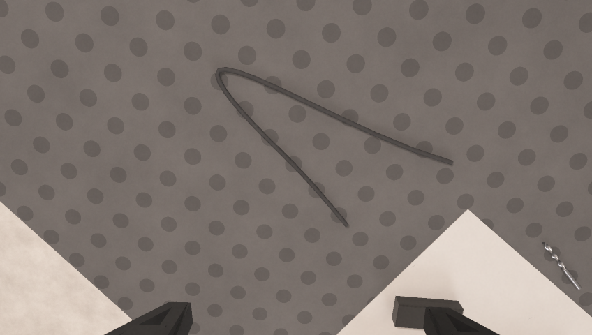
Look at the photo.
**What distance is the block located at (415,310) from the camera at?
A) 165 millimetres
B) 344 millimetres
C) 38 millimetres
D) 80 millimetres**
B) 344 millimetres

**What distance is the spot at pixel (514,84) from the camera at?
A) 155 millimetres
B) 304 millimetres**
B) 304 millimetres

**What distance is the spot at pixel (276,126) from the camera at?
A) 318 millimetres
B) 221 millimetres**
A) 318 millimetres

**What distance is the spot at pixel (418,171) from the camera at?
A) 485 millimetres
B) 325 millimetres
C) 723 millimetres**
B) 325 millimetres

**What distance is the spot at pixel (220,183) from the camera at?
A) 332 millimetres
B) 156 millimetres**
A) 332 millimetres

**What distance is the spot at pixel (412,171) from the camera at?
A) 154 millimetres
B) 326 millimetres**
B) 326 millimetres

